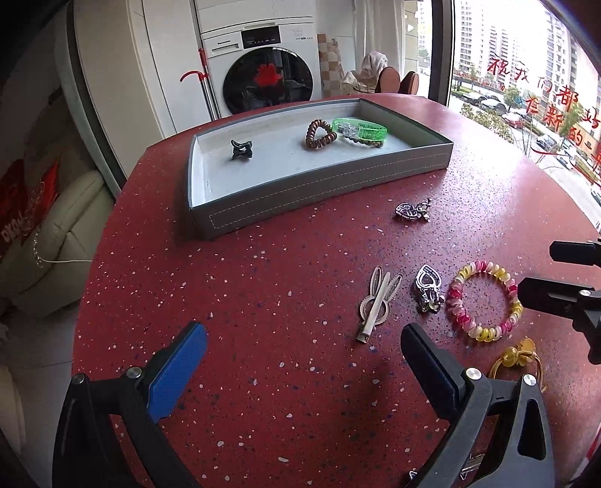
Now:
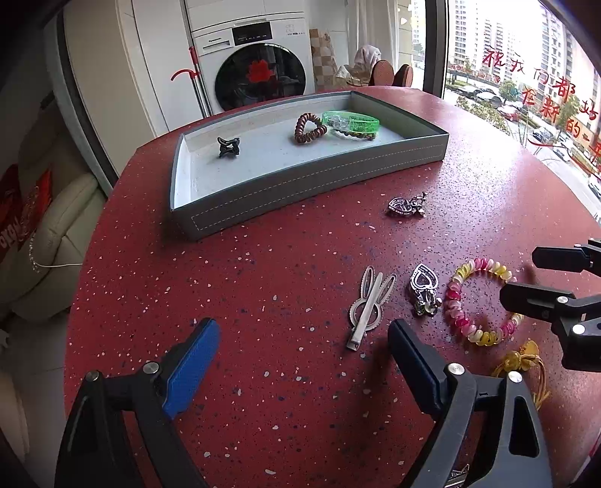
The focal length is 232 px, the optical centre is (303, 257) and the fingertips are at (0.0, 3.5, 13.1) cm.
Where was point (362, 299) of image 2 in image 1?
[371, 296]
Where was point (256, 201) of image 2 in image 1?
[270, 203]
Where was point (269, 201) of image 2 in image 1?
[283, 203]
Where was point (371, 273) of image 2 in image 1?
[379, 273]
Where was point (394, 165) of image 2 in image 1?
[401, 172]
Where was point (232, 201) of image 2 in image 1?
[248, 201]
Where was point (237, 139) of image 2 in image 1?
[250, 143]
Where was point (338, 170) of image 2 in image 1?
[349, 176]
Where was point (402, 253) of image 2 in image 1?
[408, 255]
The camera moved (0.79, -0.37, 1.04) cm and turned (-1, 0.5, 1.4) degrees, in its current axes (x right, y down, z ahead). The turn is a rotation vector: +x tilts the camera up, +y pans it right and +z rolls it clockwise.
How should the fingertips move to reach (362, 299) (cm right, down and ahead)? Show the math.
Same point in image 1: (371, 296)
Lens distortion: small
Without the rotation = (371, 296) rotated by (1, -0.5, -1.4) degrees = (370, 290)
Parallax in y = 290 - 299 = -9 px, too small to triangulate
Estimated depth ≈ 13.6 cm
Right of the camera ≈ 3.6 cm
Down from the camera ≈ 2.6 cm
From the fingertips = (right, down, depth) - fingertips = (3.6, 2.6, 13.6) - (0.0, 3.5, 13.1) = (3.6, -0.9, 0.5) cm
Is that point where the fingertips would close? maybe
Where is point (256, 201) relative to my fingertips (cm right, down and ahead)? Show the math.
Same point in image 1: (270, 203)
Lens distortion: too large to triangulate
Estimated depth ≈ 17.7 cm
Right of the camera ≈ -3.7 cm
Down from the camera ≈ -4.4 cm
From the fingertips = (right, down, depth) - fingertips = (-3.7, -4.4, 17.7) - (0.0, 3.5, 13.1) = (-3.7, -7.9, 4.6) cm
Is that point where the fingertips would close? no
